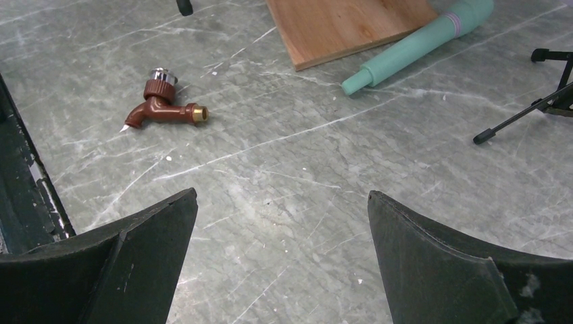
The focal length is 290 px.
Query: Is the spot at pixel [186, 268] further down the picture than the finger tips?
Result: Yes.
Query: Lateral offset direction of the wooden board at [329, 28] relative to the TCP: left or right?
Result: The wooden board at [329, 28]? right.
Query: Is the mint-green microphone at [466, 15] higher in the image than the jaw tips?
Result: Yes.
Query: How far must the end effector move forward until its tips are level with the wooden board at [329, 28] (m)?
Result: Looks like 0.341 m.
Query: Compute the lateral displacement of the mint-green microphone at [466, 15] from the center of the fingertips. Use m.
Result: It's 0.233 m to the right.
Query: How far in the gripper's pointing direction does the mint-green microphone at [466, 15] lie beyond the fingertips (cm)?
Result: Looks like 31.0 cm.
